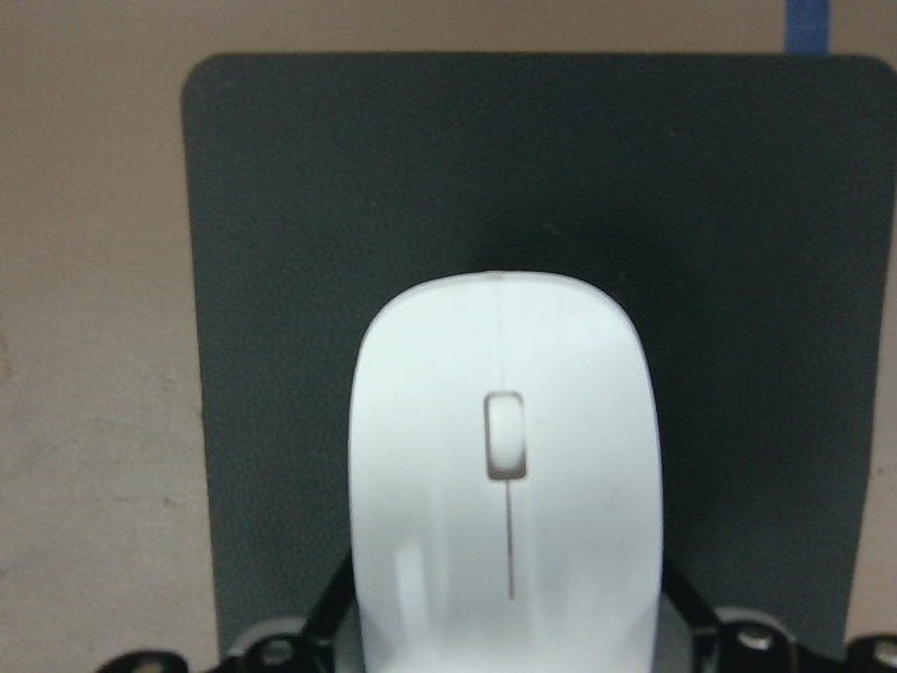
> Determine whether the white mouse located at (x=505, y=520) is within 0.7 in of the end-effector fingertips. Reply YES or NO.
NO
